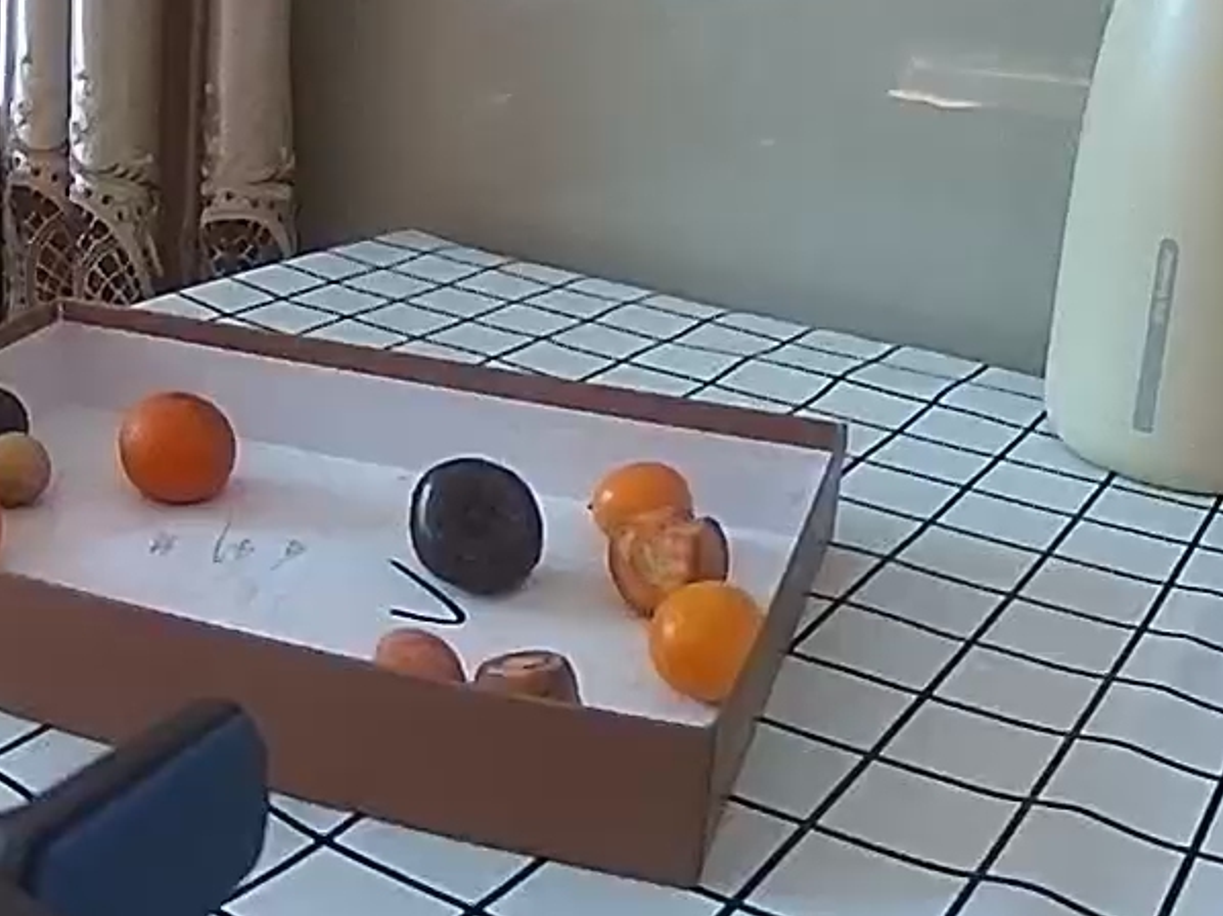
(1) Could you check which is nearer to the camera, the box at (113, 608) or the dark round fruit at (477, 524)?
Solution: The box.
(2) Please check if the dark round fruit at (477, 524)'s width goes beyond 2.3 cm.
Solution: Yes.
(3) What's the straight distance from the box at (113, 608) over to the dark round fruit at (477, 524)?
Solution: 13.8 cm.
